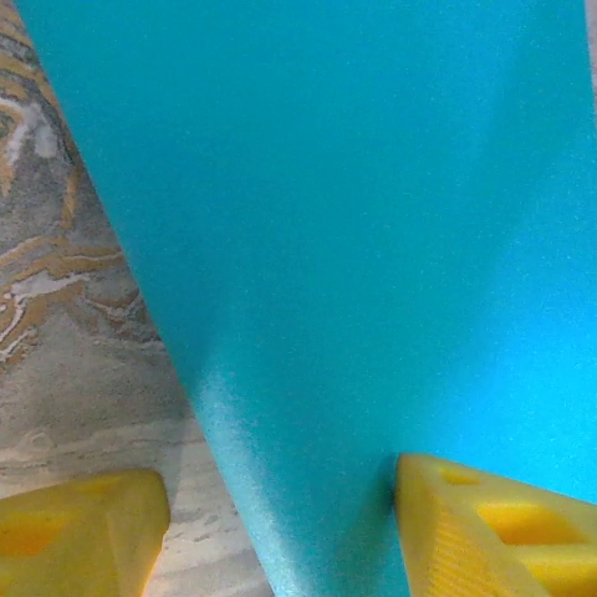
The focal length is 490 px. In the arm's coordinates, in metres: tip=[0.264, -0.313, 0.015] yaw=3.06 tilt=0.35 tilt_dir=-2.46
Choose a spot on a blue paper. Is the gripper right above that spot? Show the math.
Blue paper: at (351, 189)
Going straight down, the gripper lands at: (269, 482)
Error right in the image ≈ 0.014 m
Error up in the image ≈ 0.054 m
Image right, in the arm's axes = (cos(yaw), sin(yaw)) = (cos(3.06), sin(3.06)) = (-0.997, 0.082)
Image up, in the arm's axes = (-sin(yaw), cos(yaw)) = (-0.082, -0.997)
Move = error right × image right + error up × image up = 0.014 × (-0.997, 0.082) + 0.054 × (-0.082, -0.997) = (-0.018, -0.053) m
Target = tip + move = (0.264, -0.313) + (-0.018, -0.053) = (0.246, -0.366) m
Length of the move = √((-0.018)² + (-0.053)²) = 0.056 m
Lined up (within 0.02 m)? 0.056 ≥ 0.02, so no
